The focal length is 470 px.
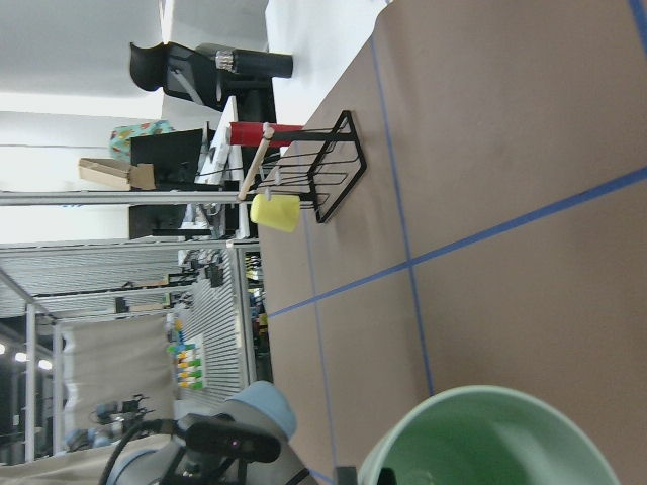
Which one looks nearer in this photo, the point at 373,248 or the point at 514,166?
the point at 514,166

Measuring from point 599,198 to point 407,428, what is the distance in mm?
361

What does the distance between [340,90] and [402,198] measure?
0.338 m

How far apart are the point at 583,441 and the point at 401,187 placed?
0.603 meters

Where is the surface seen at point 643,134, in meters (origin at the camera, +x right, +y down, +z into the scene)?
(0.278, -0.092, 0.403)

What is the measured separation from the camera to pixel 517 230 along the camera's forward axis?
0.539 metres

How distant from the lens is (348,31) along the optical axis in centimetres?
114.2

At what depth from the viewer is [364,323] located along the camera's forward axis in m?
0.875

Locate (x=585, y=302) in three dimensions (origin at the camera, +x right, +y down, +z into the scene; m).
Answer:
(0.259, 0.061, 0.460)

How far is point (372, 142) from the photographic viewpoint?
0.841m

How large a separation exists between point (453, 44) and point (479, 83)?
0.286 feet

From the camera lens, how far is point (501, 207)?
1.842 ft

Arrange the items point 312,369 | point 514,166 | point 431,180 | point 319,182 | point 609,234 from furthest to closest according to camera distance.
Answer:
point 312,369 > point 319,182 > point 431,180 > point 514,166 > point 609,234

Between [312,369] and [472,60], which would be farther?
[312,369]

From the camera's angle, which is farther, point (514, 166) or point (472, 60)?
point (472, 60)

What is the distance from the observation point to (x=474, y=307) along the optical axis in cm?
60.3

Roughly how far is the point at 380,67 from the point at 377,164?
16.8cm

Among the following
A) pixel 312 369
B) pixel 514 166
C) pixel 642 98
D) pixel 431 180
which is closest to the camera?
pixel 642 98

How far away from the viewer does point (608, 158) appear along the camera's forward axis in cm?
43.5

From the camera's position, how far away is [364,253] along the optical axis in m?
0.884

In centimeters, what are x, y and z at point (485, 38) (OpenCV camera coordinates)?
(20.2, -25.1, 57.9)

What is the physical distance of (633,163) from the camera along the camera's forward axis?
41.3cm

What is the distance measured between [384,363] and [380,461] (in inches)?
26.84
